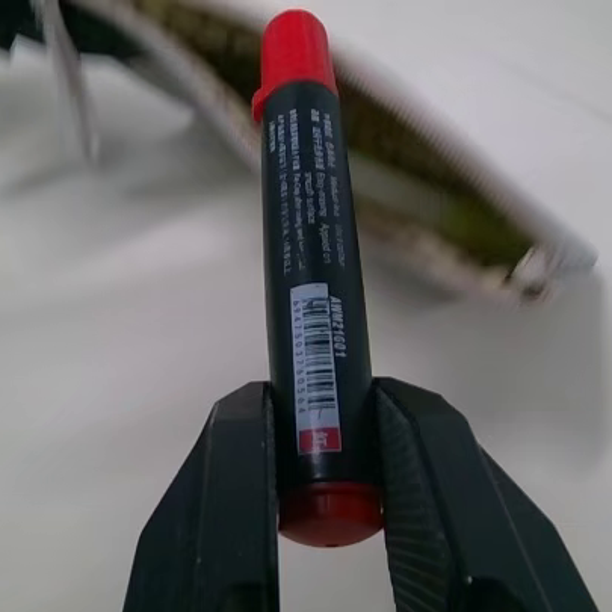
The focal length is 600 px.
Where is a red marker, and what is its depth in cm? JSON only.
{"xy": [330, 497], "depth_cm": 8.0}
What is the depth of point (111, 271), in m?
0.225
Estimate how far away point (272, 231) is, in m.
0.104
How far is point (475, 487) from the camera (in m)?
0.066
